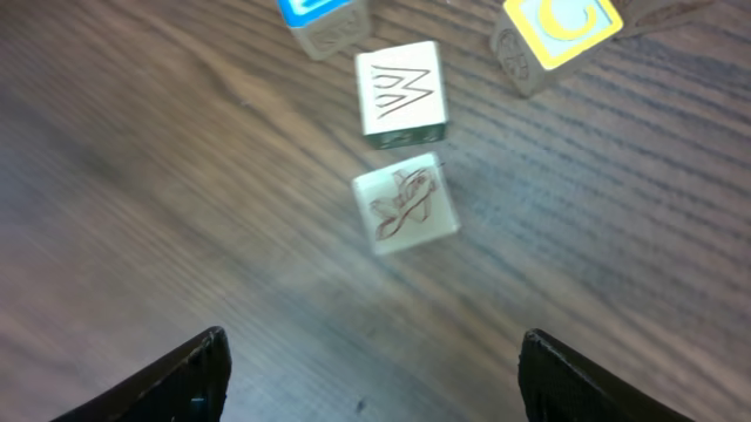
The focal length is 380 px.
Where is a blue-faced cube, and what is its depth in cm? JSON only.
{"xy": [326, 22], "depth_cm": 14.4}
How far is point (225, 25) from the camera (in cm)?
17.6
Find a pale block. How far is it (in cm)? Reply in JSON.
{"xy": [405, 205], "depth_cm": 13.1}
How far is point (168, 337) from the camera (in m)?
0.18
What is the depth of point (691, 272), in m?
0.14
